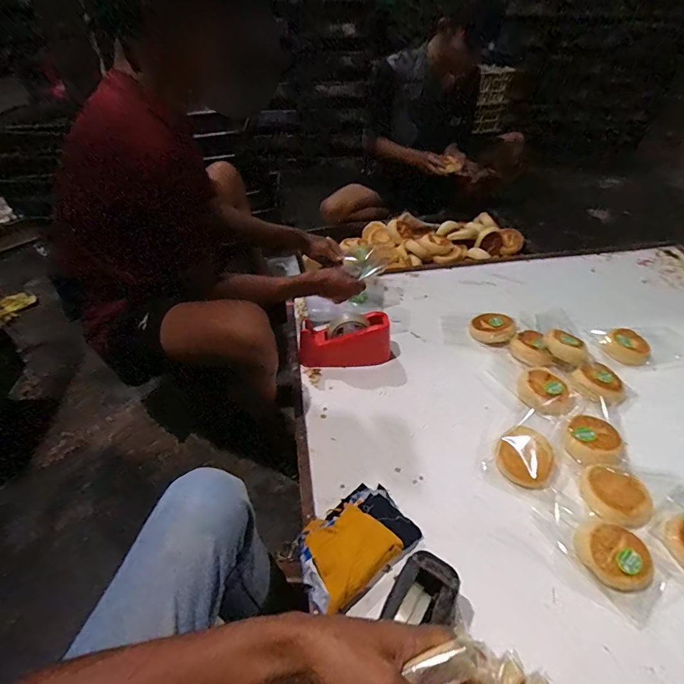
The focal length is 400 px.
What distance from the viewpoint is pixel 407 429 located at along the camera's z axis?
783 mm

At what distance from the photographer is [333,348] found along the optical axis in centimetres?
88.3

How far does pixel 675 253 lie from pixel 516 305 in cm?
64.1

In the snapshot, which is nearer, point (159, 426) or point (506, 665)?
point (506, 665)

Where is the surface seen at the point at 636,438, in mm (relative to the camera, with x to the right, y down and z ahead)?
(552, 180, 758)

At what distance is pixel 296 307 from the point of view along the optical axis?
1053mm

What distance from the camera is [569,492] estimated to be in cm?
68.3

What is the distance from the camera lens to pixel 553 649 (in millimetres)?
528

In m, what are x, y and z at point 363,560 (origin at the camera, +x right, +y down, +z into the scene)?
(0.031, 0.314, 0.581)

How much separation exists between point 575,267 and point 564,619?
36.24 inches

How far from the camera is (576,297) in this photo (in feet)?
3.396

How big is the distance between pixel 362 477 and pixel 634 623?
41.9cm

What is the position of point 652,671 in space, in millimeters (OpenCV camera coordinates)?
(395, 419, 514)

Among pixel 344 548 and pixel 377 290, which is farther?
pixel 377 290

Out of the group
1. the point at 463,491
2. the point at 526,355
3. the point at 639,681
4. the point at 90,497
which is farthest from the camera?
the point at 90,497

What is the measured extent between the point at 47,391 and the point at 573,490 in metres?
1.305

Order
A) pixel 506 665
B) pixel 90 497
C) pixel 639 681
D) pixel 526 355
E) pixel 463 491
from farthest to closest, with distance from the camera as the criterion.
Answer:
pixel 90 497, pixel 526 355, pixel 463 491, pixel 639 681, pixel 506 665

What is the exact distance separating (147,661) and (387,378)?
0.643m

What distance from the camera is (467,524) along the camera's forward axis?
25.68 inches

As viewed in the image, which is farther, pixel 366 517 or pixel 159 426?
pixel 159 426

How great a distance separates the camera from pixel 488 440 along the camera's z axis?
748 millimetres

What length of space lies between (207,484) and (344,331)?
1.607 feet

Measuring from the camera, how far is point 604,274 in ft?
3.694
